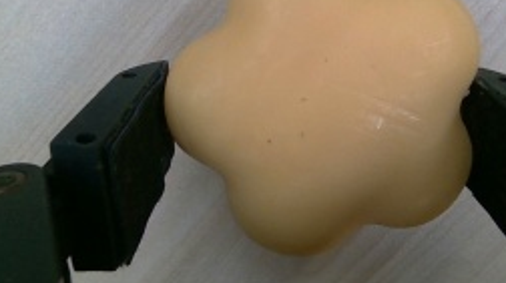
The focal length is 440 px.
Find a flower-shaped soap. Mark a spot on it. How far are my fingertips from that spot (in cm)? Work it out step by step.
Where the fingertips would meet: at (324, 102), depth ≈ 11.2 cm
Flower-shaped soap: at (316, 89), depth ≈ 7.4 cm
Forward = object depth - fingertip depth = 7.4 - 11.2 = -3.8 cm
Right of the fingertips ≈ -0.5 cm
Down from the fingertips ≈ -0.3 cm
Straight-line distance = sqrt(forward^2 + right^2 + down^2) = sqrt((-3.8)^2 + (-0.5)^2 + (-0.3)^2) = 3.8 cm
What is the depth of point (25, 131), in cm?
13.0
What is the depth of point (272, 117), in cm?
7.4
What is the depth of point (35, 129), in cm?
12.9
